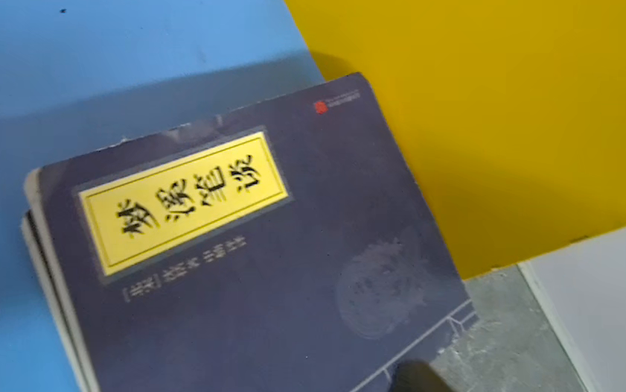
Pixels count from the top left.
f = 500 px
**Range to the spot at column 318, row 171, in cm?**
~25.0 centimetres

**What is the distance between the camera and the spot at column 363, row 71, in cm?**
~28.9 centimetres

**Tell me the depth offset from the spot at column 142, row 341 to the spot at column 57, row 100. Measure in cm.**
~3.3 centimetres

**Using depth, how far is the spot at column 142, row 341 from the spot at column 237, row 195, in cm?**
~6.8 centimetres

**Give the depth of the spot at column 192, row 235 relative to the camera. Measure in cm.**
~20.0 centimetres

